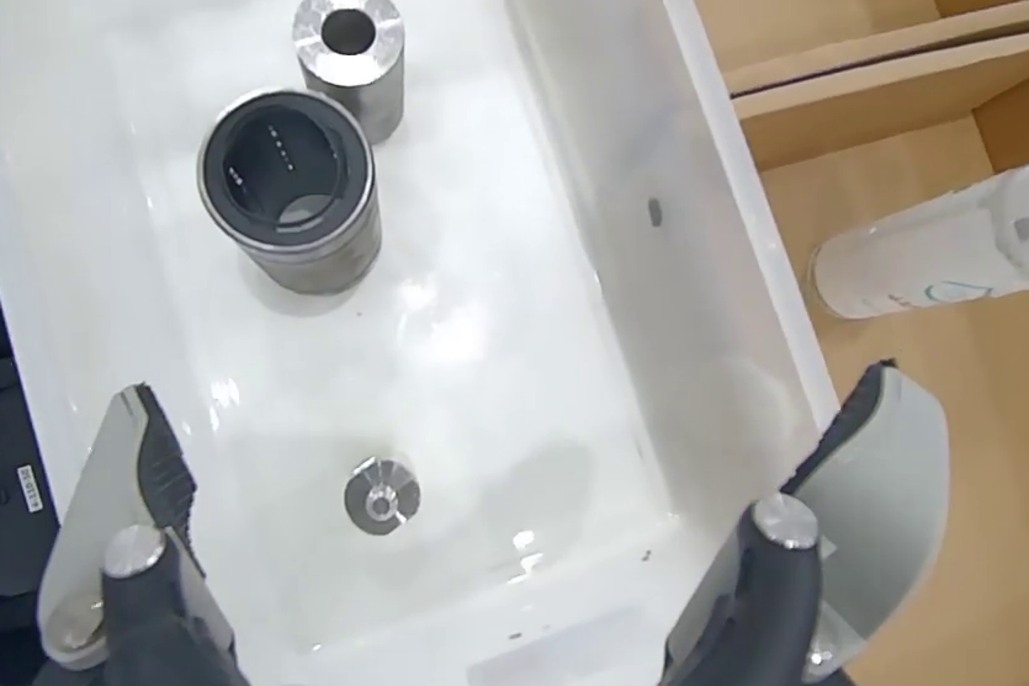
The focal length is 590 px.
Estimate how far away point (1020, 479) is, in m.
0.265
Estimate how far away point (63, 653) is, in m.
0.079
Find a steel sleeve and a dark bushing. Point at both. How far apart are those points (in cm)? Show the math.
Steel sleeve: at (351, 48), depth ≈ 20.4 cm
Dark bushing: at (290, 196), depth ≈ 23.5 cm
Gap in the image plane ≈ 5.4 cm
Depth gap = 23.5 - 20.4 = 3.1 cm
Distance = √(gap in the image plane² + depth gap²) = √(5.4² + 3.1²) = 6.2 cm
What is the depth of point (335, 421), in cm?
23.5
